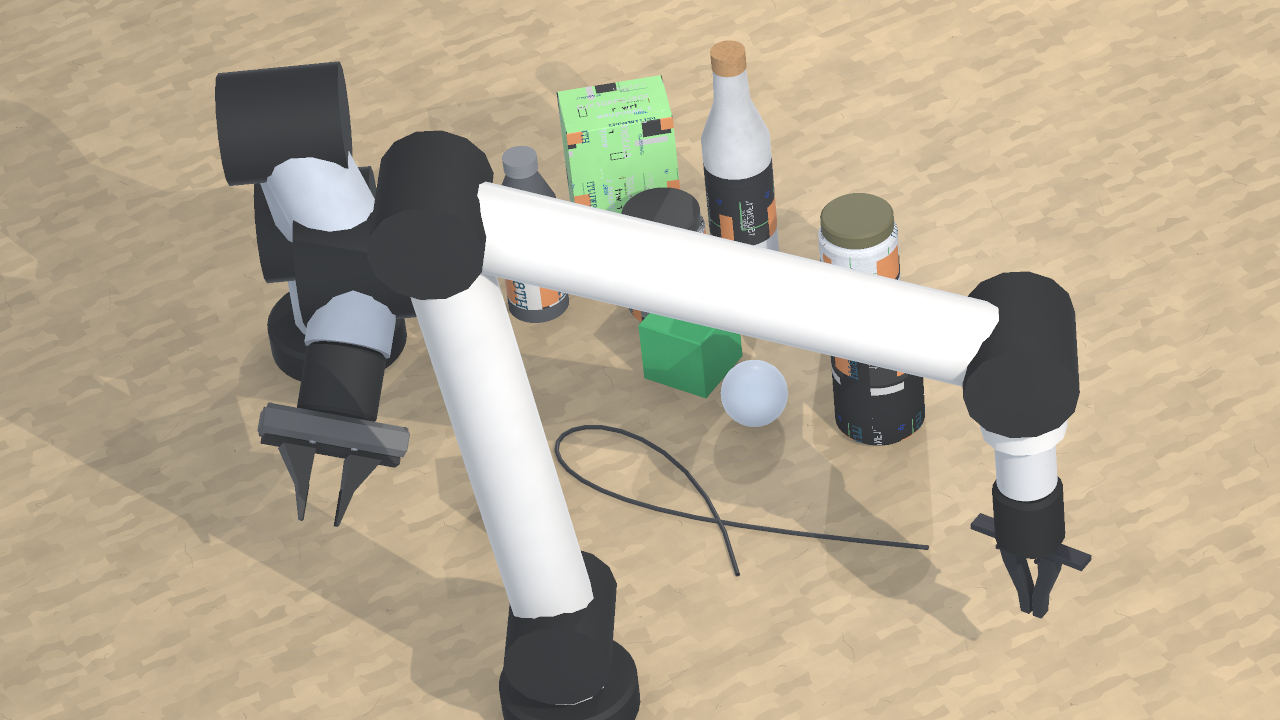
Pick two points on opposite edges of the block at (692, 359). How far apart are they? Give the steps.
Actual size ≈ 8.0 cm
Edges: (641, 347), (731, 368)
Size in pixels = √((731 - 641)² + (368 - 347)²) = 92 px
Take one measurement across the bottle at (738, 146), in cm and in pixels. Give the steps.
Actual size ≈ 5.9 cm
Edges: (702, 150), (770, 143)
Size in pixels = √((770 - 702)² + (150 - 143)²) = 68 px
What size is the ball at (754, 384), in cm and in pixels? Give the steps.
Actual size ≈ 5.5 cm
Edges: (754, 360), (754, 426)
Size in pixels = 426 - 360 = 66 px
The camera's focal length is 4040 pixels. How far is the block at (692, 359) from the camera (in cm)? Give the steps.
Depth = focal length × actual size / size in pixels = 4040 × 8.0 / 92 = 351.3 cm
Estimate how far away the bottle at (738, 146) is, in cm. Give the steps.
Depth = focal length × actual size / size in pixels = 4040 × 5.9 / 68 = 350.5 cm
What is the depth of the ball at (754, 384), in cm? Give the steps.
Depth = focal length × actual size / size in pixels = 4040 × 5.5 / 66 = 336.7 cm
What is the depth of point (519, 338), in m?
3.54
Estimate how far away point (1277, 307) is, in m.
3.49
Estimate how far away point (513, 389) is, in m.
2.95
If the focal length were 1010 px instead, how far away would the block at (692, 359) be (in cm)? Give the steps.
Depth = focal length × actual size / size in pixels = 1010 × 8.0 / 92 = 87.8 cm
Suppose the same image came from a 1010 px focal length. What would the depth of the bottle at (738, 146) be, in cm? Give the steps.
Depth = focal length × actual size / size in pixels = 1010 × 5.9 / 68 = 87.6 cm
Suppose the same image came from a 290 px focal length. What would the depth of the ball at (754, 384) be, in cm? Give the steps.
Depth = focal length × actual size / size in pixels = 290 × 5.5 / 66 = 24.2 cm
